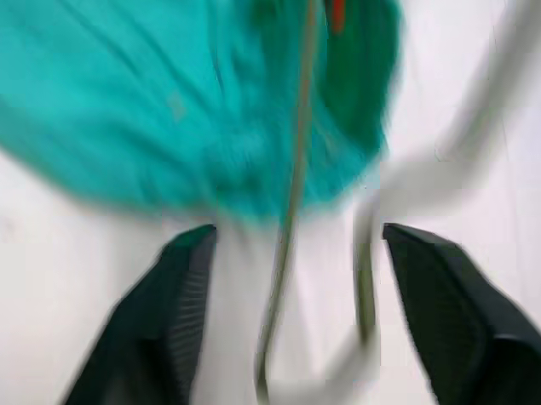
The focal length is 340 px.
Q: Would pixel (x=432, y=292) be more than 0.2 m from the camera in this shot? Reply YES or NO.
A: NO
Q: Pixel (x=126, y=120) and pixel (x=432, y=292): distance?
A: 0.13 m
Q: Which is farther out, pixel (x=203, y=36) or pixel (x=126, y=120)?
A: pixel (x=203, y=36)
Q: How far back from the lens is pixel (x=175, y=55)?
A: 0.15 m
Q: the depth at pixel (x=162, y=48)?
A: 0.15 m
